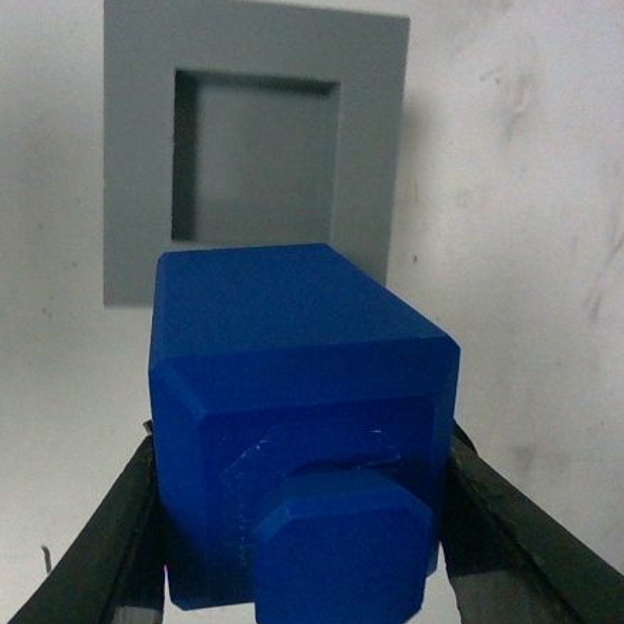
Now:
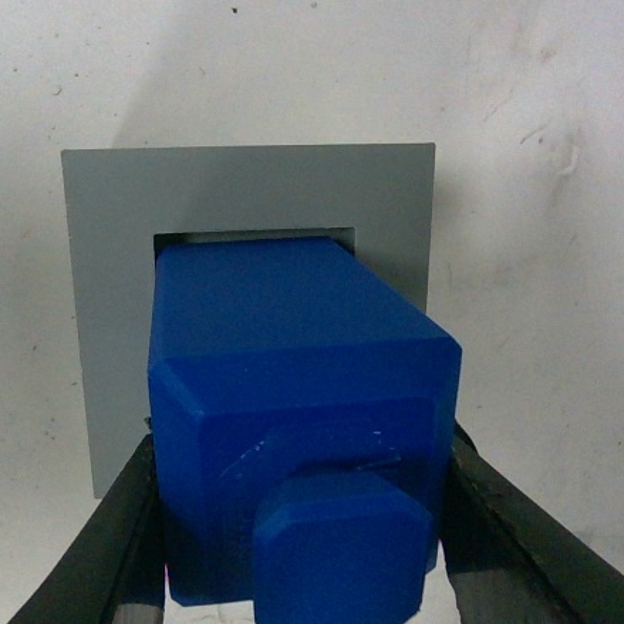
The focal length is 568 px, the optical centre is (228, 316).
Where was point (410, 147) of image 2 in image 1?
[389, 21]
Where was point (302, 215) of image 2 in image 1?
[300, 65]
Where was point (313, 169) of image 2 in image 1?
[311, 26]
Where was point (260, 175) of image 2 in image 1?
[268, 26]
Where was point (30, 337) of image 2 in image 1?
[38, 215]
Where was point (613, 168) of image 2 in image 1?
[558, 111]
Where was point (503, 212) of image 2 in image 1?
[465, 141]
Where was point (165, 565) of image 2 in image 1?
on the gripper
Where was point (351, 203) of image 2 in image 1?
[341, 60]
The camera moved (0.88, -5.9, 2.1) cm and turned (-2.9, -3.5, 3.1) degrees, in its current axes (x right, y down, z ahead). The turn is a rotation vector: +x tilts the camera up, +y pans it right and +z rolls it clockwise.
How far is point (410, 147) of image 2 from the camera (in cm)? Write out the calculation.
In image 1: (389, 21)
Lens distortion: small
Corrected for the turn = (389, 21) rotated by (2.9, 3.5, -3.1) degrees = (415, -32)
Parallax in y = -32 - 147 = -179 px
Pixels from centre = -32 - 316 = -348 px
Depth = (focal length * move down - pixels from centre * move ahead) / parallax = (568 * (-5.9) - (-348) * 2.1) / (-179) = (-3351.2 - (-730.8)) / (-179) = -2620.4 / (-179) = 14.6 cm
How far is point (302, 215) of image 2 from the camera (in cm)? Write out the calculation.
In image 1: (300, 65)
Lens distortion: small
Corrected for the turn = (300, 65) rotated by (2.9, 3.5, -3.1) degrees = (323, 23)
Parallax in y = 23 - 215 = -192 px
Pixels from centre = 23 - 316 = -293 px
Depth = (focal length * move down - pixels from centre * move ahead) / parallax = (568 * (-5.9) - (-293) * 2.1) / (-192) = (-3351.2 - (-615.3)) / (-192) = -2735.9 / (-192) = 14.2 cm
